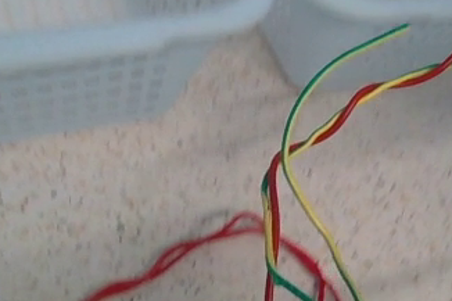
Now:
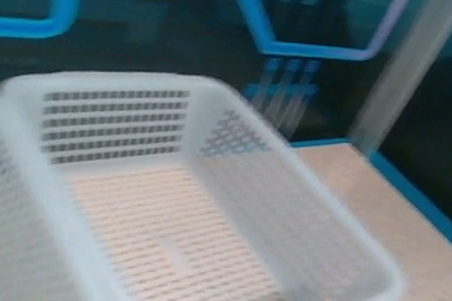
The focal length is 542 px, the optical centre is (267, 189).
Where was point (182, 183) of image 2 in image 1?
out of view
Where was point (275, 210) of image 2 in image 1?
out of view
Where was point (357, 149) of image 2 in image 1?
out of view
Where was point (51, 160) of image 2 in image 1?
out of view
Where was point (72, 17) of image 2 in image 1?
out of view
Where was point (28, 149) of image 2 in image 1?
out of view
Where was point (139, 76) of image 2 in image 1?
out of view
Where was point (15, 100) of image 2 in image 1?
out of view
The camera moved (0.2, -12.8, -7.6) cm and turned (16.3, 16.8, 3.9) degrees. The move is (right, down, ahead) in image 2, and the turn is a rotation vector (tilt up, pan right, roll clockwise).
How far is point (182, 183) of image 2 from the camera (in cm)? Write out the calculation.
Same point in image 1: out of view, so can't triangulate
Depth by eye ≈ 63.2 cm
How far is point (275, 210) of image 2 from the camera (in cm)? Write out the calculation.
Same point in image 1: out of view, so can't triangulate
Depth by eye ≈ 58.3 cm
